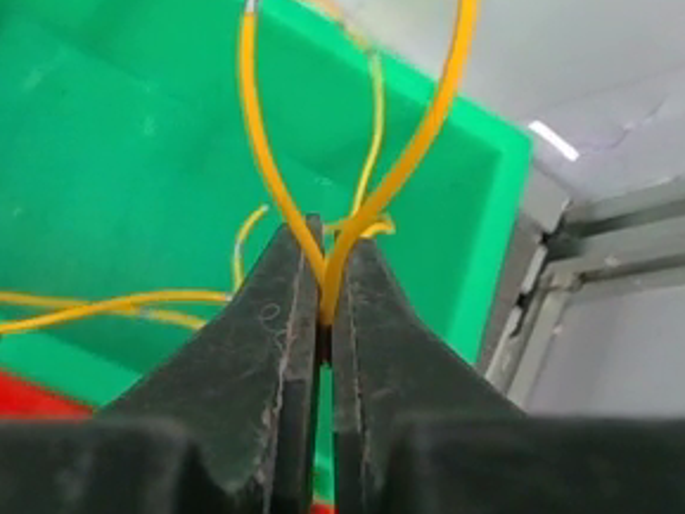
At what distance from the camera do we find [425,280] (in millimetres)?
305

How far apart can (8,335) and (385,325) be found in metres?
0.14

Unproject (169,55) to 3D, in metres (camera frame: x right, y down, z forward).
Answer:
(-0.053, -0.062, 0.310)

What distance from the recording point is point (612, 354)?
415 mm

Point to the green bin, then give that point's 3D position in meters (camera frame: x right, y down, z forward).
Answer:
[46,112], at (-0.092, -0.045, 0.316)

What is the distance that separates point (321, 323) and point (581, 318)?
1.128 ft

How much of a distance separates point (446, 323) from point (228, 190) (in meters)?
0.09

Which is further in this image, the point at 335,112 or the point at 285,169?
the point at 285,169

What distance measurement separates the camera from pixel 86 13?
300 millimetres

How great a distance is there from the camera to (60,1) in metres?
0.30

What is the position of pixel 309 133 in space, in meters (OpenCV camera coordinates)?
(-0.011, -0.040, 0.331)

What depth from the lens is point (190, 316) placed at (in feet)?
1.07

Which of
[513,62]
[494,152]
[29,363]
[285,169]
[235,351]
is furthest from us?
[513,62]

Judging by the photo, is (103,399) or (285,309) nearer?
(285,309)

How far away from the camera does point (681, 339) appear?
390 mm

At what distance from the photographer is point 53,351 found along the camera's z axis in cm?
23.0

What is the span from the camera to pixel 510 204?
0.979 feet

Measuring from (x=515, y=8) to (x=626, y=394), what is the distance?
15.4 cm
